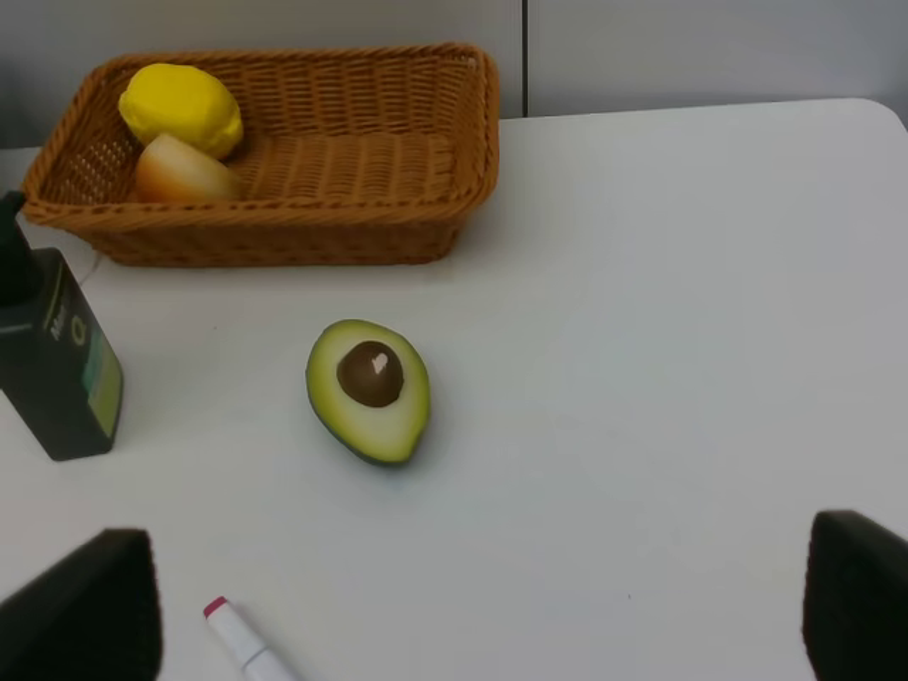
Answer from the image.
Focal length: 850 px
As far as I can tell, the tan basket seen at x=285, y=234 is 0.534 m from the camera.
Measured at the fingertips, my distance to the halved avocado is 0.325 m.
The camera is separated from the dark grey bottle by 0.418 m.
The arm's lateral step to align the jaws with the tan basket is 0.106 m left.
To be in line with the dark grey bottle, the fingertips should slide 0.195 m left.
